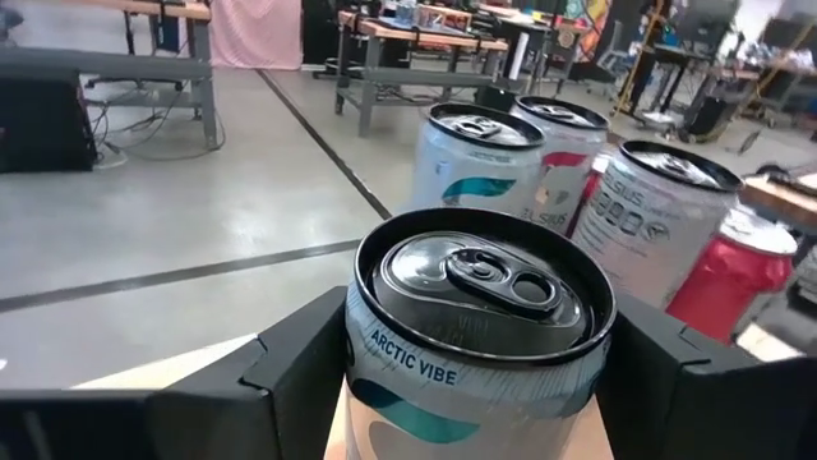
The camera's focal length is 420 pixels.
The left/right gap between the gripper fingers and the silver-and-teal can at (479, 332) measures 3mm to the right.
